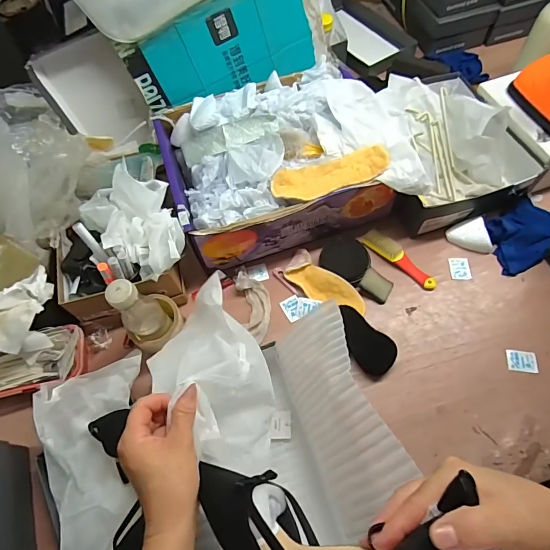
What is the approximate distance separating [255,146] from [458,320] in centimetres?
46.8

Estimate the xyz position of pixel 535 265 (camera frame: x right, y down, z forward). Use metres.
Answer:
(0.478, -0.017, 0.729)

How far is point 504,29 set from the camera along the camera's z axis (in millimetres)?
978

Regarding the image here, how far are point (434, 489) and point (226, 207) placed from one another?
48.6 centimetres

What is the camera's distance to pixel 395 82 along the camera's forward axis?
816 millimetres

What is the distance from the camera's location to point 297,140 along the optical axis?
706mm

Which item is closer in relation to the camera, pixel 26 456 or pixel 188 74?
pixel 26 456

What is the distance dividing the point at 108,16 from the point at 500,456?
902 millimetres

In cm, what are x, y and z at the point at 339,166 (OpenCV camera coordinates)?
(11.0, -18.6, 67.8)

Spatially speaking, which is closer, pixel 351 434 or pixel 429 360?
pixel 351 434

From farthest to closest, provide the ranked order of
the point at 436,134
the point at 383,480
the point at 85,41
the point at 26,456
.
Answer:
the point at 436,134 > the point at 85,41 > the point at 26,456 > the point at 383,480

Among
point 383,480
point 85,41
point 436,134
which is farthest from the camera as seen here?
point 436,134

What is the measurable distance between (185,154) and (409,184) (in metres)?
0.42

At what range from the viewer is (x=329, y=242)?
2.424ft

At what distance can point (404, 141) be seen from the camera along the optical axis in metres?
0.66

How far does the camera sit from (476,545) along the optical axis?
0.25 metres

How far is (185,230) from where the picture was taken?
63.9cm

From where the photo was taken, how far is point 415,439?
2.019 feet

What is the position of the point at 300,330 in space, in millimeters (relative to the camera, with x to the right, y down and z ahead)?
(35, 77, 547)

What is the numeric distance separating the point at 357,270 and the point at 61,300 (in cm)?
50.5

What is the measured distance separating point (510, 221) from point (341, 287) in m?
0.35

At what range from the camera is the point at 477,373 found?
0.66m
